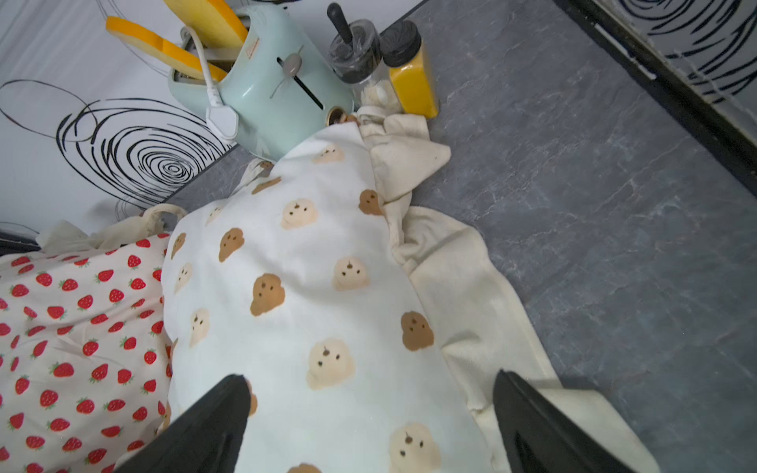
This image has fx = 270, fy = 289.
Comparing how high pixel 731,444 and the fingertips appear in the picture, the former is lower.
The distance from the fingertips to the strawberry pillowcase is 45.0 cm.
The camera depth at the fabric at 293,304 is 24.0 cm.
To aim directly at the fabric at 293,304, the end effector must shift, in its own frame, down.
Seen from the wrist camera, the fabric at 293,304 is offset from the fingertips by 7.2 cm left.
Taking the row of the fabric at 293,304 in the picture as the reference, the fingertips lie below it.
